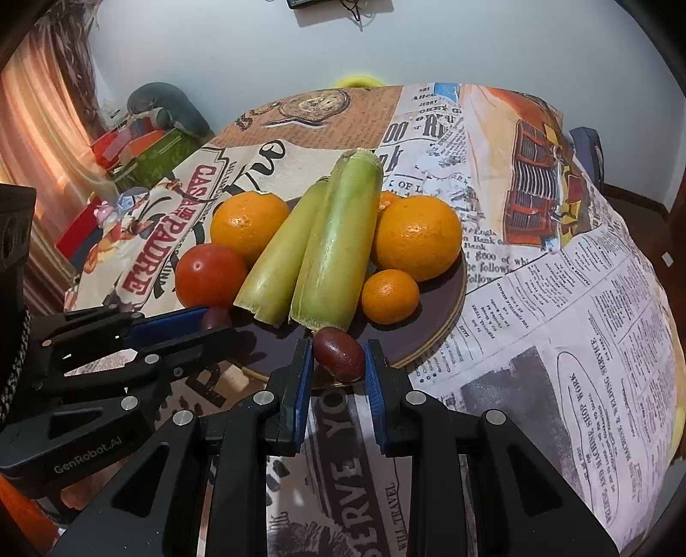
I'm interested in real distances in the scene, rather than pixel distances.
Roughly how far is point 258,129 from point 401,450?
0.483 m

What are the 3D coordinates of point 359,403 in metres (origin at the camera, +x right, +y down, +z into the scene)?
(0.013, 0.064, 0.133)

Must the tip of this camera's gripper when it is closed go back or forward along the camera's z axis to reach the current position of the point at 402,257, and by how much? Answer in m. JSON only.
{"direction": "forward", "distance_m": 0.022}

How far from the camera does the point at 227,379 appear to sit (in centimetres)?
16.2

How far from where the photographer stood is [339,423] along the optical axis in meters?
0.128

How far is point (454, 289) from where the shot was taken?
153 mm

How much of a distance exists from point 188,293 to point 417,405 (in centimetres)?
14.2

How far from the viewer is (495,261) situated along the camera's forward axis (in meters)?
0.167

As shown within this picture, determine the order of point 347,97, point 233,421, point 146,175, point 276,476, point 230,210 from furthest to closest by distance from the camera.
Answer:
point 146,175 → point 347,97 → point 230,210 → point 276,476 → point 233,421

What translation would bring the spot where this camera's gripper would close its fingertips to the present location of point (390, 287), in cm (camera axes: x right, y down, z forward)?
(2.9, -3.5, 1.2)

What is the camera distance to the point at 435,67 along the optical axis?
78.1cm

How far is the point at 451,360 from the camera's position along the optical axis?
136 millimetres

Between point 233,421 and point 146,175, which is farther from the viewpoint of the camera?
point 146,175

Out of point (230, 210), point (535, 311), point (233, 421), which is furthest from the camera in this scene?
point (230, 210)

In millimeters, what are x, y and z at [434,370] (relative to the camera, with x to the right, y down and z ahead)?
(55, 48, 136)

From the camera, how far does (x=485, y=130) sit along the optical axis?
0.830 feet

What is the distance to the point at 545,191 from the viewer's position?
19.6cm

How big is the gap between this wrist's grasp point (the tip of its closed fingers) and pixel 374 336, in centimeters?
3.3

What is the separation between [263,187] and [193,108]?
134.4cm

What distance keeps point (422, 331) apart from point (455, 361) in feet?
0.090

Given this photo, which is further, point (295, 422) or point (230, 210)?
point (230, 210)

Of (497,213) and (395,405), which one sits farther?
(497,213)

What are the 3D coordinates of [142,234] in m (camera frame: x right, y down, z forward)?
(-0.269, -0.069, 0.294)

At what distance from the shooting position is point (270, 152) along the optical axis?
1.110 feet

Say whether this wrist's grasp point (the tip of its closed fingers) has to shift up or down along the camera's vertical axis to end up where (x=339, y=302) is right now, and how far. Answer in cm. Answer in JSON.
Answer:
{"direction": "up", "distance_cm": 2.7}

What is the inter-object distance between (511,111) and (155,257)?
0.528 m

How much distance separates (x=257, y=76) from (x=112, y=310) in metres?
1.364
